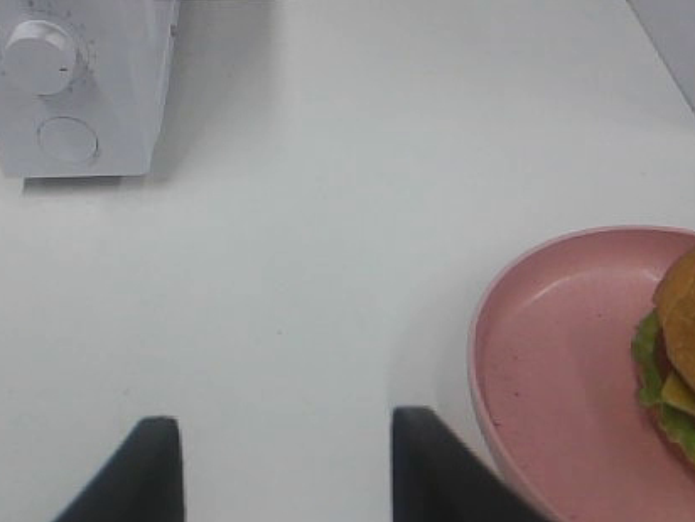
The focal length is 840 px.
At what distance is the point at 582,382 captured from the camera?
1.405 feet

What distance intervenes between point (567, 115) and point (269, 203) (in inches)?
8.67

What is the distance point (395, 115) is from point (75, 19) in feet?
0.78

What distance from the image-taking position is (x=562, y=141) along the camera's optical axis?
1.890ft

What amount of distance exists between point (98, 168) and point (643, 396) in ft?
1.08

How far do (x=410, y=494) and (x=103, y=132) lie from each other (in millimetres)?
424

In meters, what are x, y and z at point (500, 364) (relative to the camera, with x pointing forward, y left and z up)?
(0.432, -0.076, -0.051)

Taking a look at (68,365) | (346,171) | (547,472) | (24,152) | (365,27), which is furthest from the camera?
(365,27)

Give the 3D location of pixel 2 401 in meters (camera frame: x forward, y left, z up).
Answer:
(0.417, 0.174, -0.071)

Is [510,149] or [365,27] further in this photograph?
[365,27]

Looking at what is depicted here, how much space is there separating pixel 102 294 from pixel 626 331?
0.28 m

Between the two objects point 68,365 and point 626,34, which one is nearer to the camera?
point 68,365

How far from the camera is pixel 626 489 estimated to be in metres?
0.39

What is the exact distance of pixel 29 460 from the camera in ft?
1.30

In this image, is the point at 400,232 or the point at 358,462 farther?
the point at 400,232

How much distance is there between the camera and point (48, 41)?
0.42m

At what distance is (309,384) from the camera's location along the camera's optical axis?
0.43m

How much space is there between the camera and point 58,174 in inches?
20.05

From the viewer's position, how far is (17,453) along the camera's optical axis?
0.40 meters

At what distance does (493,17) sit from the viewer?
0.68 m

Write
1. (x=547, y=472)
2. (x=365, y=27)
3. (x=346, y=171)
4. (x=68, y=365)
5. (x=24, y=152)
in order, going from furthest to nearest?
(x=365, y=27)
(x=346, y=171)
(x=24, y=152)
(x=68, y=365)
(x=547, y=472)

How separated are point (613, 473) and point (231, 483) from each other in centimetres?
17.3

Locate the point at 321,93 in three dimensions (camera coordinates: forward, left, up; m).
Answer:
(0.604, 0.019, 0.120)
